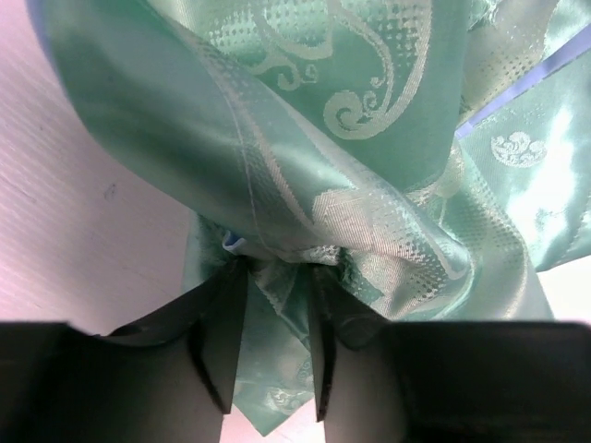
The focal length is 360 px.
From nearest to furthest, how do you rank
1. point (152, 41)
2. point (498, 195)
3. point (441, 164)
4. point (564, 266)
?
point (152, 41)
point (441, 164)
point (498, 195)
point (564, 266)

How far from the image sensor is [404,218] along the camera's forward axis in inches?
4.00

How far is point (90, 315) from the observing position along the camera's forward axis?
14.7cm

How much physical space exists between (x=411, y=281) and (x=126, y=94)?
10.0cm

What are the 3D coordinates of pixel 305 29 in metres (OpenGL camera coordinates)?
(0.004, 0.046, -0.085)

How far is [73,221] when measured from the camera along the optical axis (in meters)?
0.13

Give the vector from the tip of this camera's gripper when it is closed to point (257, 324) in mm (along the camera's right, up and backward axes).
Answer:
(-8, -26, -6)

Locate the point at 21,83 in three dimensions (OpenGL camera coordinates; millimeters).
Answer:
(-84, 45, -113)

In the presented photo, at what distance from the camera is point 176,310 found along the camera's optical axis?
8.9cm

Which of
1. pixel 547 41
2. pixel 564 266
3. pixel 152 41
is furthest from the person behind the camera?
pixel 564 266

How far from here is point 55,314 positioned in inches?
5.60

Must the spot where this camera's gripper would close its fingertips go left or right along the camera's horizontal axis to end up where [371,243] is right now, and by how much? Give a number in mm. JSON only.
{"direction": "right", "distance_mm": 29}

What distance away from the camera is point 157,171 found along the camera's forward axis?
0.09 meters

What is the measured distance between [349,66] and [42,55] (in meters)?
0.10

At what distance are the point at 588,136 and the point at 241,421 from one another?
225 mm

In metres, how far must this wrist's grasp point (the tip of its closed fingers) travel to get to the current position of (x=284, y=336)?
0.03

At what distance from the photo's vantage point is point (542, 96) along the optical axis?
0.533 feet

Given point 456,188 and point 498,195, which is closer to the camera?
point 456,188

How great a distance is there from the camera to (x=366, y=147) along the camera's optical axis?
105 mm

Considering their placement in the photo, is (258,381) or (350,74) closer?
(350,74)

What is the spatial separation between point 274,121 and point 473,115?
0.11m

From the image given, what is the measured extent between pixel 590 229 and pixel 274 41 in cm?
18.9

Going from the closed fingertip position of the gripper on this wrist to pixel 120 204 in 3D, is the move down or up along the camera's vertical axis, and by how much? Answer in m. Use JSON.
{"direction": "up", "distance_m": 0.024}

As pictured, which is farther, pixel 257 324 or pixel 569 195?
pixel 569 195

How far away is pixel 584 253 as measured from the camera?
19.2 centimetres

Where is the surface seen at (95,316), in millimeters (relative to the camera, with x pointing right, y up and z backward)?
(-79, -37, -147)
